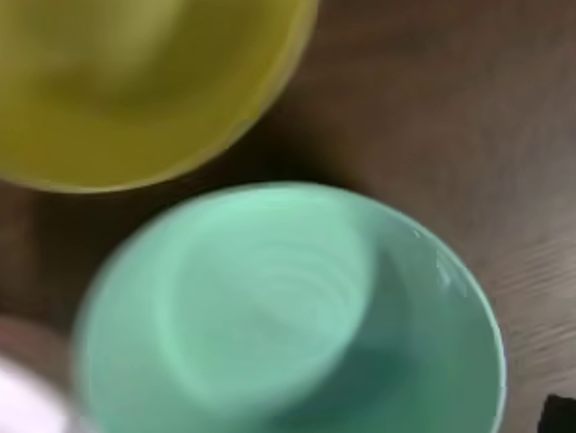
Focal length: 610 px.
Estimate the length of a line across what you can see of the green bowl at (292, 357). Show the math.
Physical size ≈ 12.2 cm
Edges: (80, 366), (504, 366)
Apparent size = 504 − 80 = 424 px
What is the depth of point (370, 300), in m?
0.21
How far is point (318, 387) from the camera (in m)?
0.22
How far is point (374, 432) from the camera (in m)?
0.21
